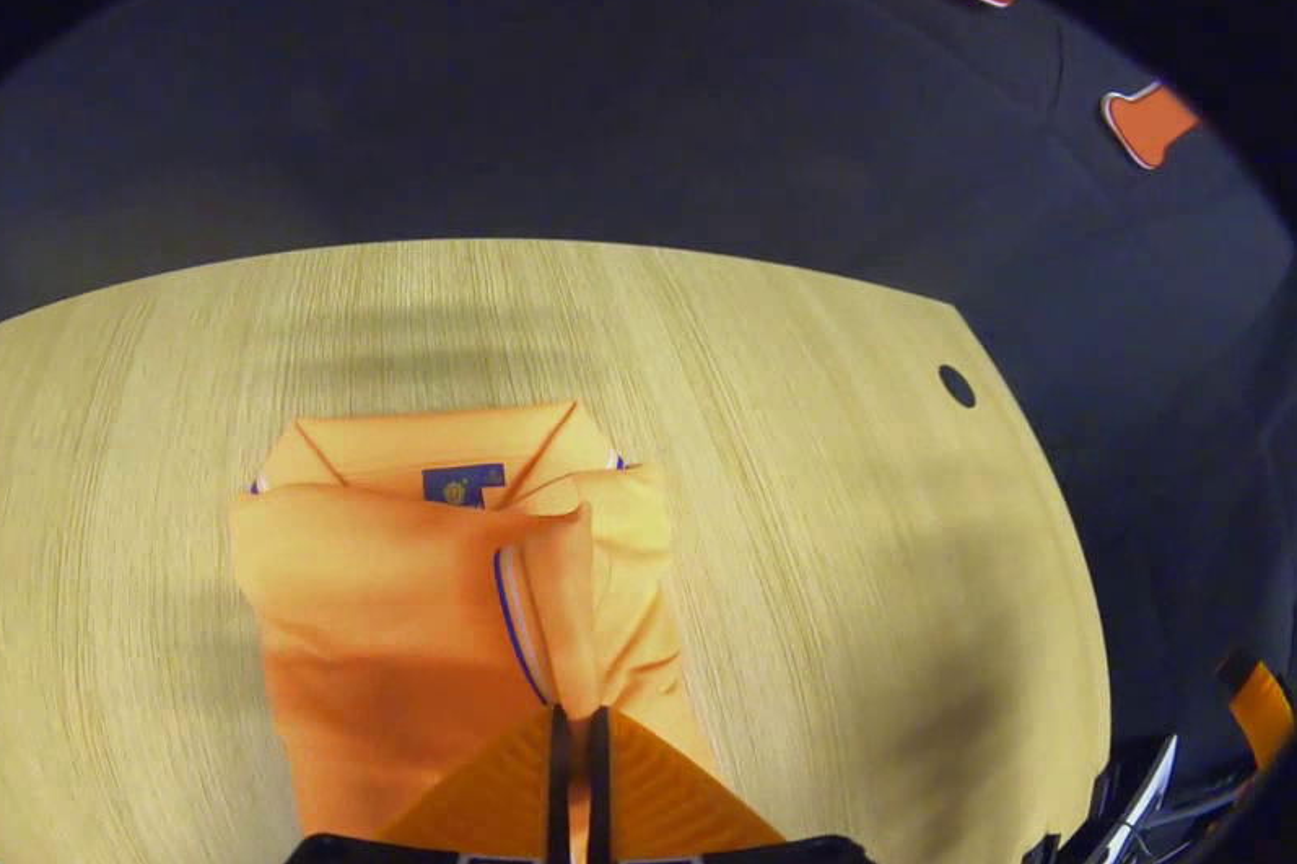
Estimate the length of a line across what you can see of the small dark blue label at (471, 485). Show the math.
Actual size ≈ 4.1 cm
Edge pixels: (424, 491), (505, 482)
Size in pixels = sqrt((505 - 424)^2 + (491 - 482)^2) = 81 px
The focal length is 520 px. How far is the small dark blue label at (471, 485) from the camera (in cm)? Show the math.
Depth = focal length * actual size / size in pixels = 520 * 4.1 / 81 = 26.3 cm
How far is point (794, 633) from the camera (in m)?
0.27
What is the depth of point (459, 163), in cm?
25.2
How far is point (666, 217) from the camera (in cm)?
31.1
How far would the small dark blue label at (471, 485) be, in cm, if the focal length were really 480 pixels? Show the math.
Depth = focal length * actual size / size in pixels = 480 * 4.1 / 81 = 24.3 cm
